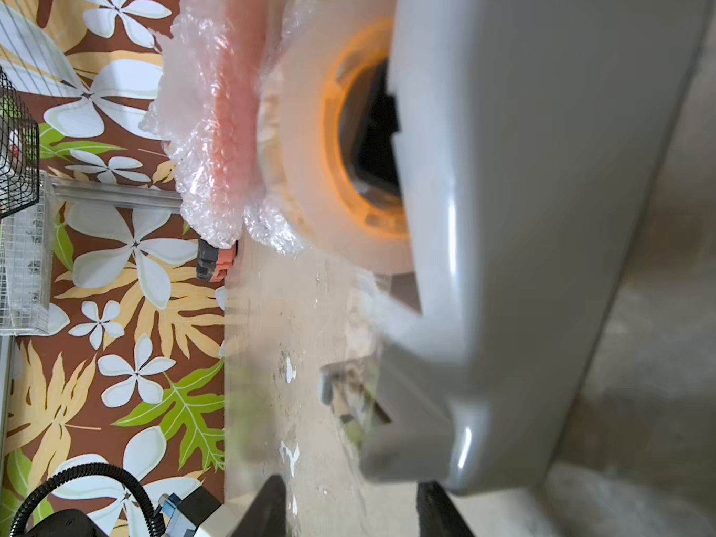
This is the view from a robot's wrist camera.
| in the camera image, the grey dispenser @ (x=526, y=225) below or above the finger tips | Above. |
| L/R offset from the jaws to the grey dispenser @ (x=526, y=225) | Right by 30 mm. |
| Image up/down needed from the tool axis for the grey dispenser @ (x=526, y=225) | Up. |
